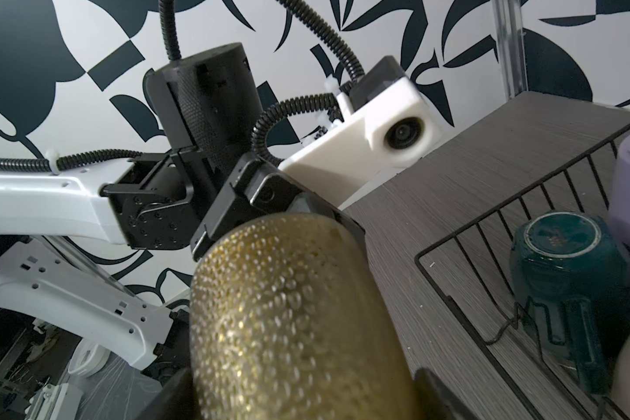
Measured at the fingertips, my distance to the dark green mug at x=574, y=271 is 23.3 cm.
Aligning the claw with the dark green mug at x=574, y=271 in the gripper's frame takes 20.0 cm right and 4.4 cm down.
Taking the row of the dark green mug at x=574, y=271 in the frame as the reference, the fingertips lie below it.
